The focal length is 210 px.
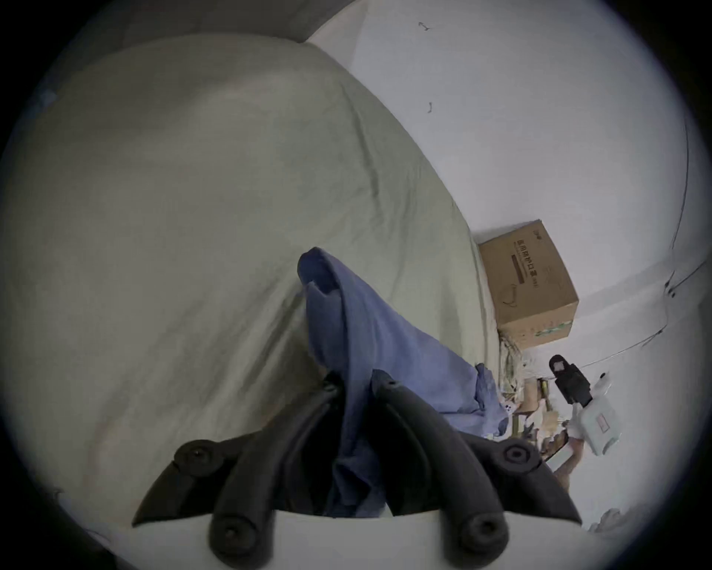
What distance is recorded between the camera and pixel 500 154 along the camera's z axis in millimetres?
752

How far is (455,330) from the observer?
1.278 feet

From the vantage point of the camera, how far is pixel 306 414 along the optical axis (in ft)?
0.223

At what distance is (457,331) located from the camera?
395 millimetres

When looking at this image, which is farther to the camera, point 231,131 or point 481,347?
point 481,347

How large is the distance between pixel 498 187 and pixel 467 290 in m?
0.801

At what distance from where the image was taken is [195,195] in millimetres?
110

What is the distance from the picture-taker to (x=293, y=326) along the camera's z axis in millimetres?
143

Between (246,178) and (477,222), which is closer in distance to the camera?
(246,178)

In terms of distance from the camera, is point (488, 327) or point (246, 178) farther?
point (488, 327)

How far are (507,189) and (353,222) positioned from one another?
1.173 meters

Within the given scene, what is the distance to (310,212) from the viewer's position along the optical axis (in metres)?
0.188

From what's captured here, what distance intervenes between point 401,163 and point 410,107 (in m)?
0.522

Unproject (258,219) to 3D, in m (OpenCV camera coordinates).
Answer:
(-0.075, -0.051, 0.146)

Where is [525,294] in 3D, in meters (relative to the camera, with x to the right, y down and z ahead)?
(0.903, 0.045, 0.891)

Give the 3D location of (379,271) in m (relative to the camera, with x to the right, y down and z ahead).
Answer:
(0.027, -0.017, 0.242)

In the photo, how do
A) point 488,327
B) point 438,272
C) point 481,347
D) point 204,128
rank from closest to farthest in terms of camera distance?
point 204,128 → point 438,272 → point 481,347 → point 488,327

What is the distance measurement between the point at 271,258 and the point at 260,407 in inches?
4.01

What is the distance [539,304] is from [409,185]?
945 millimetres

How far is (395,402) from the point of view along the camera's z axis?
75mm

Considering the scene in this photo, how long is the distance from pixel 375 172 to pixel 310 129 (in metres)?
0.135

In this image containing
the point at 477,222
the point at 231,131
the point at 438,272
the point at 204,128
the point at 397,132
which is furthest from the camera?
the point at 477,222

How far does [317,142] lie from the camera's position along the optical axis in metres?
0.231
